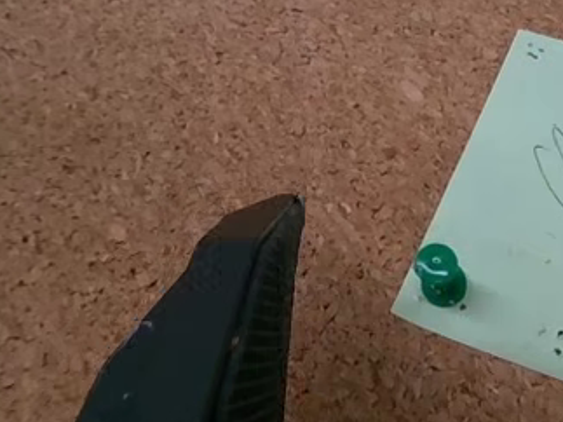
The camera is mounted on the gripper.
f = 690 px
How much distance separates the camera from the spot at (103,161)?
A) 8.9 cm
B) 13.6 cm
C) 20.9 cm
B
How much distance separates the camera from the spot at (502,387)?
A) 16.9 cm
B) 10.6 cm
B
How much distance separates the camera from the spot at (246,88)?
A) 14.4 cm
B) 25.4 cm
A
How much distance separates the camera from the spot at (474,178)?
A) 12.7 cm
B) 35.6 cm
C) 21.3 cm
A
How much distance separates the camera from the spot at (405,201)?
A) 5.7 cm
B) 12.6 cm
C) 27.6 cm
B
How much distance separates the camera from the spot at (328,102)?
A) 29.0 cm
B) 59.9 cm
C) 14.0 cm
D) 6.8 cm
C
